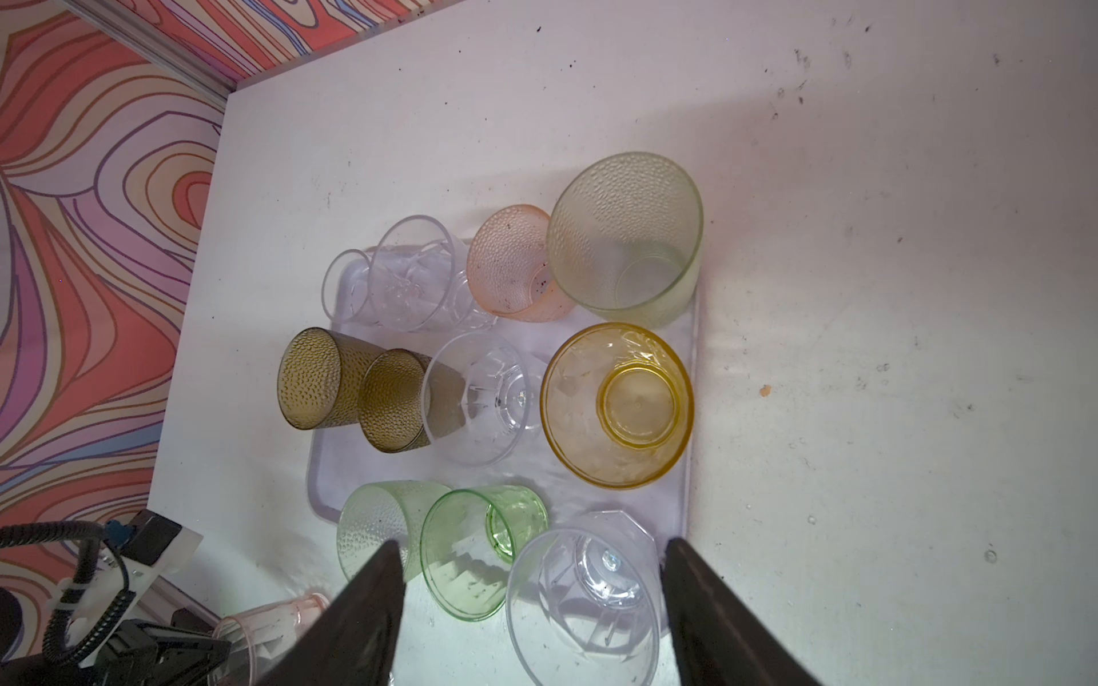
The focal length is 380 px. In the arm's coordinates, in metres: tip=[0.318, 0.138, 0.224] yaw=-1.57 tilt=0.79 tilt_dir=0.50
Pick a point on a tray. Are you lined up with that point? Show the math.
Tray: at (345, 461)
Where the gripper would land if lowered straight down: (648, 471)
Offset right in the image ≈ -0.311 m
Offset up in the image ≈ -0.001 m
Image right, in the arm's axes = (cos(yaw), sin(yaw)) = (cos(-1.57), sin(-1.57)) = (0.001, -1.000)
Image up, in the arm's axes = (-sin(yaw), cos(yaw)) = (1.000, 0.001)
Move = offset right * image right + offset up * image up = -0.311 * (0.001, -1.000) + (-0.001) * (1.000, 0.001) = (-0.001, 0.311) m
New position = tip + move = (0.318, 0.138) + (-0.001, 0.311) = (0.317, 0.449) m
Distance to move = sqrt((-0.001)^2 + 0.311^2) = 0.311 m
Lined up (within 0.02 m)? 0.311 >= 0.02, so no
